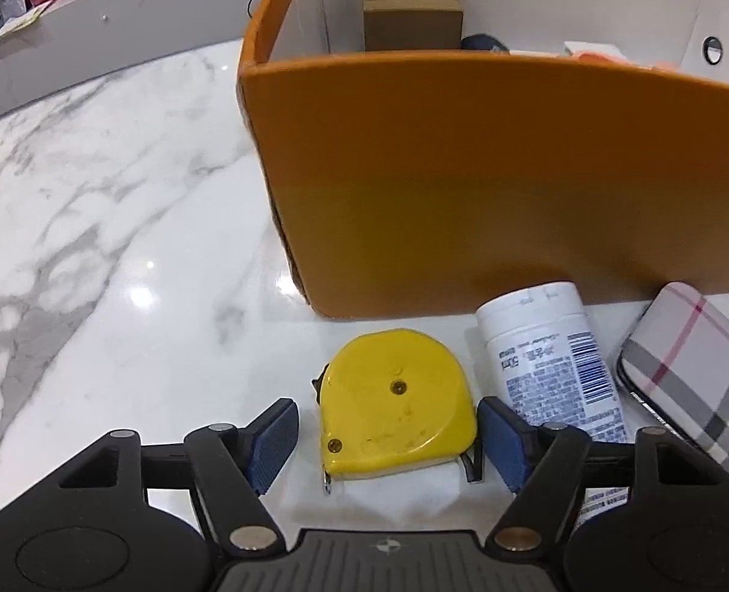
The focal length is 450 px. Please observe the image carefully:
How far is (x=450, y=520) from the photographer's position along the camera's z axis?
14.0 centimetres

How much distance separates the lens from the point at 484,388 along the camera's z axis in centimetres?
16.4

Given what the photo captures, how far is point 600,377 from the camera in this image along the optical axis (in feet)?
0.45

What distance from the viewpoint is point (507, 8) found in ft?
0.81

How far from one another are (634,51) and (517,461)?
12.82 inches

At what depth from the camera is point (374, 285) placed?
6.30 inches

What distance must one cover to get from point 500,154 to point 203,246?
0.15 meters

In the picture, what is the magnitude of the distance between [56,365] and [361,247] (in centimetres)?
16.5

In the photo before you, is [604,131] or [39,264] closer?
[604,131]

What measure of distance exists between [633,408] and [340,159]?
144 mm

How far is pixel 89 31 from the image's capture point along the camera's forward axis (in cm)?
100.0

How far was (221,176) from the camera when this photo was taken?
23.7 centimetres

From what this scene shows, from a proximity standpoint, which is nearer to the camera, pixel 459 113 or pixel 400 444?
pixel 459 113

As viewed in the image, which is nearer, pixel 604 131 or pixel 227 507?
pixel 227 507

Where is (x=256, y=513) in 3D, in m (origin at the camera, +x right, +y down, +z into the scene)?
(-0.018, 0.035, 0.065)

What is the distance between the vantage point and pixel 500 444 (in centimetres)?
11.7

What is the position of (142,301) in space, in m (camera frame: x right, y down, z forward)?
(-0.107, 0.003, 0.198)
